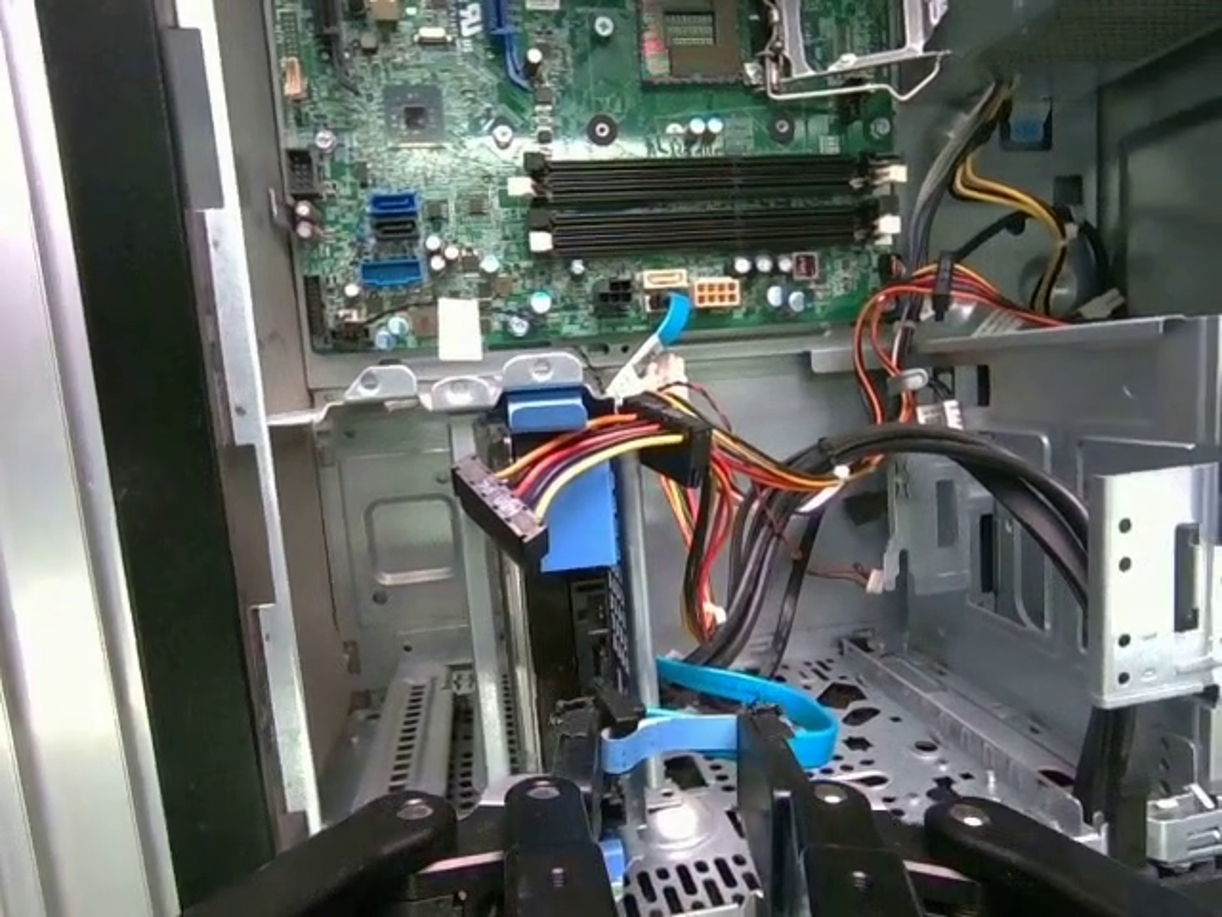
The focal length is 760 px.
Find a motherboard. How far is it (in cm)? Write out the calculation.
Location: (520, 170)
Edge pixels: (287, 177), (886, 177)
Apparent size = 886 − 287 = 599 px
Physical size ≈ 23.7 cm
Distance from the camera = focal length × physical size ÷ apparent size = 760 × 23.7 ÷ 599 = 30.1 cm
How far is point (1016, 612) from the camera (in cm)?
28.7
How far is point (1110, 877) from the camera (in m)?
0.090
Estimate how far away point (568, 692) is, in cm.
18.1
